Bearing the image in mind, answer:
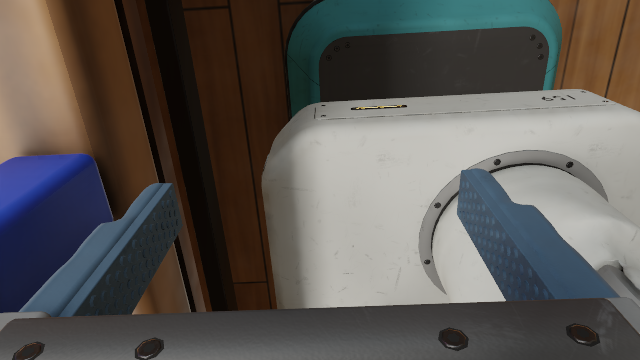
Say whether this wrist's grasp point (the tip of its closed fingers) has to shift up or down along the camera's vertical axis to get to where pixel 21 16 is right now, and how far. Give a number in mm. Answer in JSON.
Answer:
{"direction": "up", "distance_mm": 65}

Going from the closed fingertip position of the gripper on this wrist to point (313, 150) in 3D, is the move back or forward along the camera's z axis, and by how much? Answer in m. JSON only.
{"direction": "forward", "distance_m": 0.172}

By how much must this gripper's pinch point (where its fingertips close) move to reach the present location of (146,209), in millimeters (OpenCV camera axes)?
(-58, 3, -22)

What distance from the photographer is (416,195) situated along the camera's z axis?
35.3 centimetres

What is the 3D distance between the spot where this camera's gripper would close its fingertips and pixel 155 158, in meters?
0.11

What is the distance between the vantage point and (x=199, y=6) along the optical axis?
2.751ft

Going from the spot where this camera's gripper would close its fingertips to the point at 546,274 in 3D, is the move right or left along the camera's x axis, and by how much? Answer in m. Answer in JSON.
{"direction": "right", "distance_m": 0.056}

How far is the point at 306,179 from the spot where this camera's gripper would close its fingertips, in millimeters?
184

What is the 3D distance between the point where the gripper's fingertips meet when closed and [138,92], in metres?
0.11

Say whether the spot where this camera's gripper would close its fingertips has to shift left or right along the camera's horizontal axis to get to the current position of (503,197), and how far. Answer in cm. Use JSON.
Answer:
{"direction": "right", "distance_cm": 6.1}

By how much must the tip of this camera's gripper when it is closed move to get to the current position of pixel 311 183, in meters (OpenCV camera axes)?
(-0.006, -0.004, 0.185)

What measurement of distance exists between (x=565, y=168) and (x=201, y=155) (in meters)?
0.48

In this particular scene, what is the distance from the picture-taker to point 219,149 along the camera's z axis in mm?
972

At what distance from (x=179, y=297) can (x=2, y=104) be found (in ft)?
0.44

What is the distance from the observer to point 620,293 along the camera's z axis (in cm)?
20.4

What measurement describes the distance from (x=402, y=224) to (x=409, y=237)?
15 mm

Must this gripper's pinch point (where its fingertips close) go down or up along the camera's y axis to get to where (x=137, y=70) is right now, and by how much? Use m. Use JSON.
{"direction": "up", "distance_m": 0.061}

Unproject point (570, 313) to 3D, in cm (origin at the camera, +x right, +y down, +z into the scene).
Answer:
(4.3, 2.3, 7.1)

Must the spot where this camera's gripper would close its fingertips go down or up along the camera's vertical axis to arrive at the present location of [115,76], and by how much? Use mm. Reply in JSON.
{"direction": "up", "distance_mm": 53}

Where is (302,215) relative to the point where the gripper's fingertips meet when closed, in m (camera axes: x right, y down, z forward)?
(-0.014, 0.024, 0.198)
